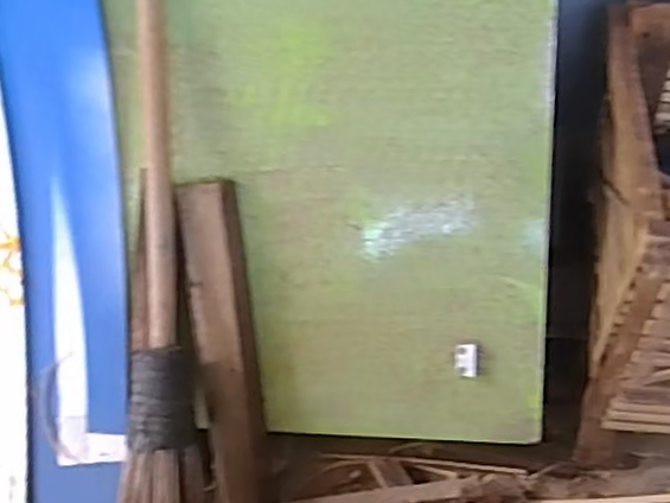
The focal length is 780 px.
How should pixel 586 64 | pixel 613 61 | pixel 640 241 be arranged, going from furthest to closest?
pixel 586 64 > pixel 613 61 > pixel 640 241

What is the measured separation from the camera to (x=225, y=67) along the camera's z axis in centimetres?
87.0

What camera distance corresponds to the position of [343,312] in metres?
0.87

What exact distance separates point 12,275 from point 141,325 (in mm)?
172

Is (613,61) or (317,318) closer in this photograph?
(613,61)

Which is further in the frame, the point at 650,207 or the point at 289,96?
the point at 289,96

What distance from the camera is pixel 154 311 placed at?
85.0 cm

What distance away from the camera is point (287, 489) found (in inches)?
37.70

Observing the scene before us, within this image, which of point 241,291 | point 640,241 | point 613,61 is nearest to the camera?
point 640,241

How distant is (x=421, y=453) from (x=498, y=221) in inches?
12.45

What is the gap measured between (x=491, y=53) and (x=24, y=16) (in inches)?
19.57

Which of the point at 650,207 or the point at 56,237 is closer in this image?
the point at 650,207

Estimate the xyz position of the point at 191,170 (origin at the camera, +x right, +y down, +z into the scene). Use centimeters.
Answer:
(-15.8, -8.9, 88.6)

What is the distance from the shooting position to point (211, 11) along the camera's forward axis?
2.825 feet

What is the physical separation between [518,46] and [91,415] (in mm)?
631

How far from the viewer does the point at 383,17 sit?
2.706 feet

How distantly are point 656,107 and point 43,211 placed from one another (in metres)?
0.71

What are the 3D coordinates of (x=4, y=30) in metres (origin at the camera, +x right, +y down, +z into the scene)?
(-0.355, -0.237, 0.879)

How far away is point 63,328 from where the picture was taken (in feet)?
3.05

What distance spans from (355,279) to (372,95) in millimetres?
199

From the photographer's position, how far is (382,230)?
85.5 cm

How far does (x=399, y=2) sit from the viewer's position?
2.688 feet

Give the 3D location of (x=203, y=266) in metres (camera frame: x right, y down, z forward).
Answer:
(-0.144, 0.017, 0.871)
